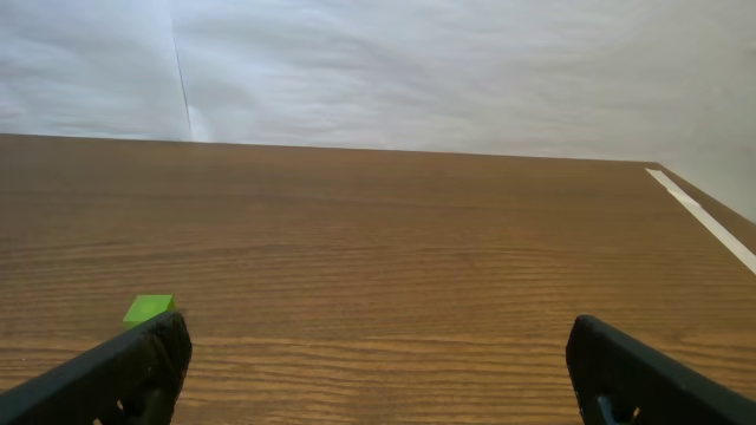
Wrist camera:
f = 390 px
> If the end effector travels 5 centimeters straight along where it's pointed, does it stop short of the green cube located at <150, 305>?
yes
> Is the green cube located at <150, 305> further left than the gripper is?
yes
